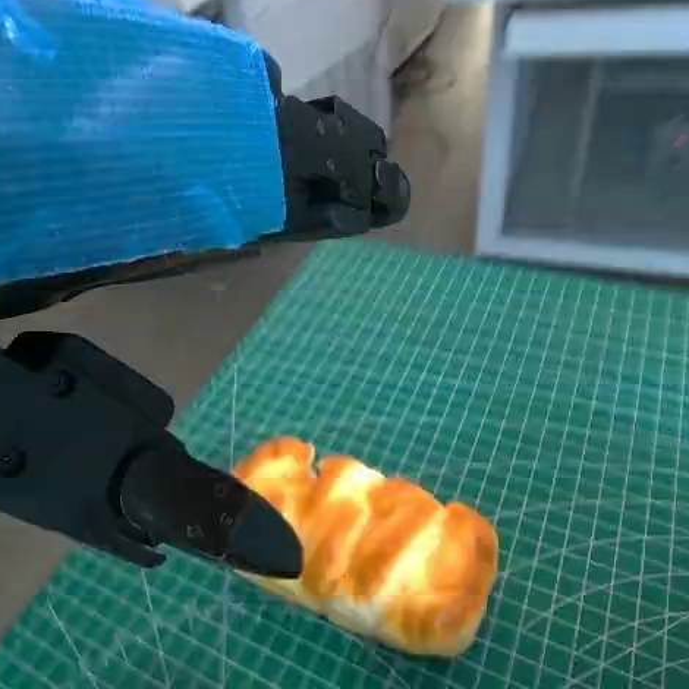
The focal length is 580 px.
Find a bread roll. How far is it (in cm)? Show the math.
Position in the image: (399, 563)
Endpoints: (328, 617), (386, 477)
Apparent size = √((386 - 328)² + (617 - 477)²) = 152 px
Real size ≈ 5.6 cm
Distance = focal length · real size / apparent size = 580 · 5.6 / 152 = 21.4 cm
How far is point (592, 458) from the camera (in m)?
0.268
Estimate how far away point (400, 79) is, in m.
2.275
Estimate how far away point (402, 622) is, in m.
0.195
